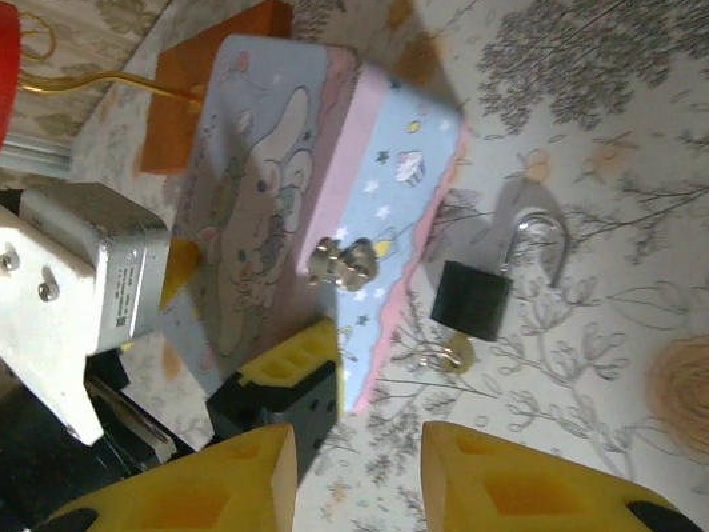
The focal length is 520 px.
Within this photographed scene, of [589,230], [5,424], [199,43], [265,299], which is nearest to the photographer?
[5,424]

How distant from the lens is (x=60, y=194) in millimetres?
151

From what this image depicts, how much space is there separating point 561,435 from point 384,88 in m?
0.151

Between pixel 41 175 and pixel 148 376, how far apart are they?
52.8 centimetres

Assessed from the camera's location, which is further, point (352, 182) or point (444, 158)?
point (444, 158)

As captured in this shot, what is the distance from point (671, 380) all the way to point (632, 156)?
0.267 ft

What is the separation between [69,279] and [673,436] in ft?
0.637

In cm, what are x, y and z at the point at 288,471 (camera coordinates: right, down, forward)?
(-1.1, 3.5, 8.9)

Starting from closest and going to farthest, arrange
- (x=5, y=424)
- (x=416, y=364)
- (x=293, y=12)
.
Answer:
(x=5, y=424) < (x=416, y=364) < (x=293, y=12)

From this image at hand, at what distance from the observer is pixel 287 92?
9.00 inches

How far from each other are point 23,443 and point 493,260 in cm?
19.1

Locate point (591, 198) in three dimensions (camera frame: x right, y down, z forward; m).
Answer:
(0.092, -0.027, 0.202)

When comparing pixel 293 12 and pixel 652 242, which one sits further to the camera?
pixel 293 12

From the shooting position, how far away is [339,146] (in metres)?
0.201

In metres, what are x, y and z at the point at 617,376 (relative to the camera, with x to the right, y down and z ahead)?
(0.096, 0.040, 0.190)

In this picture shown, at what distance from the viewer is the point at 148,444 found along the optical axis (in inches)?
6.64

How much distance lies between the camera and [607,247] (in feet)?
0.643

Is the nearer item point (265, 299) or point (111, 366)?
point (111, 366)

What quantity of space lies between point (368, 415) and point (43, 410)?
0.157 meters

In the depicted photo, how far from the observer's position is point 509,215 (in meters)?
0.228

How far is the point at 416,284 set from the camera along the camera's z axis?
26.4 cm

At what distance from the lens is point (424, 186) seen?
0.787ft

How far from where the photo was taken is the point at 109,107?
26.62 inches
